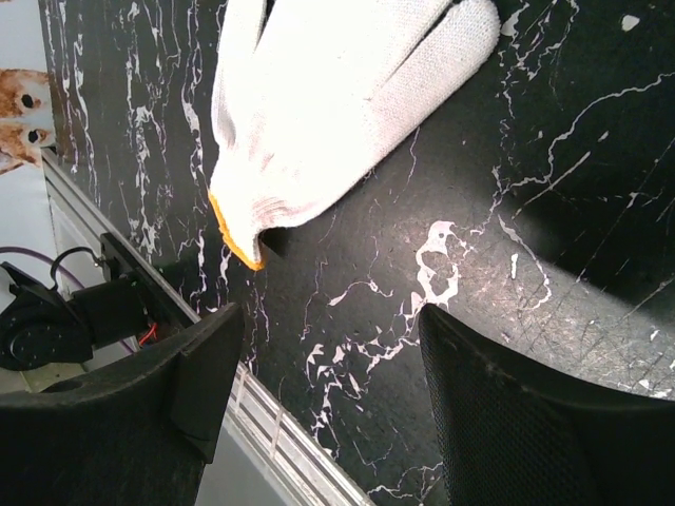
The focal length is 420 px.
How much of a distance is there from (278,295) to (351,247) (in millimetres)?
82

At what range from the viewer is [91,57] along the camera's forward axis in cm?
39.5

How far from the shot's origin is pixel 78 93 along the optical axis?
1.446ft

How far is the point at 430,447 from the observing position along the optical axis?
22.8 cm

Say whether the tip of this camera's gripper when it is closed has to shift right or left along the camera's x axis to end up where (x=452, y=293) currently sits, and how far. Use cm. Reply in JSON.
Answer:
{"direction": "right", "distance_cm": 5.6}

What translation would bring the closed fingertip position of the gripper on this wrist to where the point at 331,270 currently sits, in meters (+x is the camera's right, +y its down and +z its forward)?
(-0.001, -0.012, 0.096)

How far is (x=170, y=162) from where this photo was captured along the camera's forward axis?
1.128ft

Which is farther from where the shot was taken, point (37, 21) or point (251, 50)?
point (37, 21)

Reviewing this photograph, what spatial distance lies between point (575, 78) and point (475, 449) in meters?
0.125

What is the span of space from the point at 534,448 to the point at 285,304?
232 millimetres

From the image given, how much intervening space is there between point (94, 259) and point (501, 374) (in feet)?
1.723

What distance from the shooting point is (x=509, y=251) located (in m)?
0.170

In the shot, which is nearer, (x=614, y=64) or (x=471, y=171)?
(x=614, y=64)

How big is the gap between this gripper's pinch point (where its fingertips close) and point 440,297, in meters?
0.071

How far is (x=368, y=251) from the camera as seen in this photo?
221 millimetres

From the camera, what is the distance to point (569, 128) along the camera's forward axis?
14.4cm

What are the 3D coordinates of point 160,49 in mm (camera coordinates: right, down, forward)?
(-133, -157, 308)

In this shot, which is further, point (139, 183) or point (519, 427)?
point (139, 183)

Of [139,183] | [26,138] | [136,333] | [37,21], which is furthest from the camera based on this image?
[26,138]

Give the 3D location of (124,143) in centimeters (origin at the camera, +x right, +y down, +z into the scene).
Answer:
(-20.5, -10.9, 39.5)

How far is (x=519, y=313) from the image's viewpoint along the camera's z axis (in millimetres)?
174

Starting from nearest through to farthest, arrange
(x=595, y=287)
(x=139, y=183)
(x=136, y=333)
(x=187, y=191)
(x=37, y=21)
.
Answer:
1. (x=595, y=287)
2. (x=187, y=191)
3. (x=139, y=183)
4. (x=136, y=333)
5. (x=37, y=21)

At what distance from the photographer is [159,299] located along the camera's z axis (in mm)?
411

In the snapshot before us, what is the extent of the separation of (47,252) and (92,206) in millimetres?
244

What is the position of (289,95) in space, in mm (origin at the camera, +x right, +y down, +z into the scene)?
(-26, -87, 222)

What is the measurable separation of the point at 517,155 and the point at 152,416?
149mm

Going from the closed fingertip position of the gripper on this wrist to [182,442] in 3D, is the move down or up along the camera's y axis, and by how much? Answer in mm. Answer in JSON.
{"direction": "down", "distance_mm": 21}
